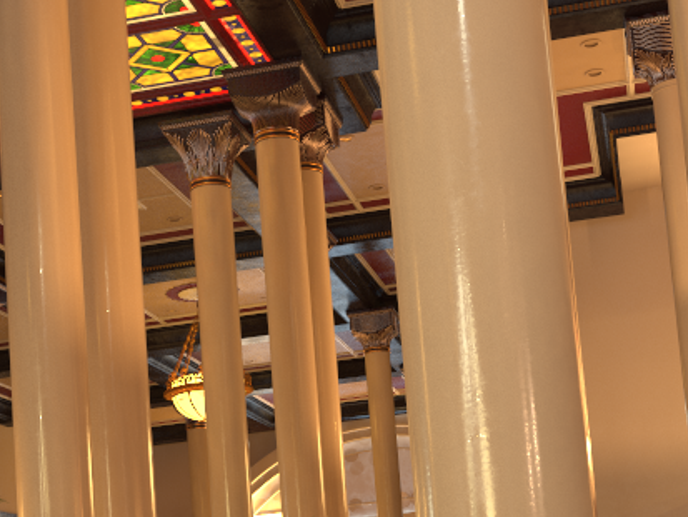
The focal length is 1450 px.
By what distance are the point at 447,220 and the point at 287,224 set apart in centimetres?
895

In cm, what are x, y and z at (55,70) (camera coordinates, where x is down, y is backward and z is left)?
(-86, -707, 136)

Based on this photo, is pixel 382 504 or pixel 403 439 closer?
pixel 382 504

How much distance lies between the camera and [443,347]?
2.72 meters

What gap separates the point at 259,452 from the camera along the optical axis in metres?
29.1

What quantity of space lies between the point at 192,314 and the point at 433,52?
58.6ft

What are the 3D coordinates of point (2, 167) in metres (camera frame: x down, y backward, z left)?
(-0.41, -6.98, 1.60)

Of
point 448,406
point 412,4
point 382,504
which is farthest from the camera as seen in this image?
point 382,504

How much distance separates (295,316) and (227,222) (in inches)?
64.2

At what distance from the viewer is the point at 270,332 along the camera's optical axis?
1156 cm

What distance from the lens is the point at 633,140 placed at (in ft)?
51.4

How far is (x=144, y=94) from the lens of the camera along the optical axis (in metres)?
13.0

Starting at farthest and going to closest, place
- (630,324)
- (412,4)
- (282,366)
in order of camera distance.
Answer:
(630,324)
(282,366)
(412,4)

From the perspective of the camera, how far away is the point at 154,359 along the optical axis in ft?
72.4

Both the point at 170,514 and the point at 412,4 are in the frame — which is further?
the point at 170,514

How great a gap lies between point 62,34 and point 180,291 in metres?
12.3

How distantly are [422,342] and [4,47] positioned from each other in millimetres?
4794

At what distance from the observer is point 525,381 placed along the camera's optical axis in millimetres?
2676

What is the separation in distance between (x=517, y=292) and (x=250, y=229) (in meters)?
14.3

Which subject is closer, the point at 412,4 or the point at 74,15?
the point at 412,4

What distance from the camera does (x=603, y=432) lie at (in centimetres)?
1660

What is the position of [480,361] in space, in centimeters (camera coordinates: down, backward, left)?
(19, -269, -26)

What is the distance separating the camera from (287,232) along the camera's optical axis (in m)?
11.7
